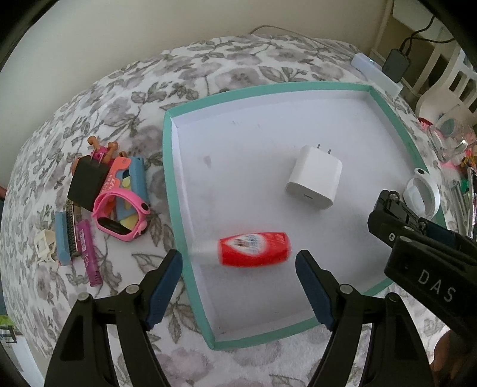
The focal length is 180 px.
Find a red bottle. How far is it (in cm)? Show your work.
Position in the image: (257, 249)
Edge pixels: (190, 257), (290, 245)
Span in the image = √((290 - 190)² + (257 - 245)²) = 101 px
Actual span ≈ 7.6 cm
Depth = focal length × actual span / span in the image = 180 × 7.6 / 101 = 13.5 cm
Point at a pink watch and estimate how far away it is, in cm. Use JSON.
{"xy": [105, 223], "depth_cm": 14.8}
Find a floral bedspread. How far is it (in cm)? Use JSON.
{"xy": [125, 106], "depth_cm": 22.5}
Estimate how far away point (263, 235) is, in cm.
13.1
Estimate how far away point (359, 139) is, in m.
0.176
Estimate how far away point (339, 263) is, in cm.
14.0
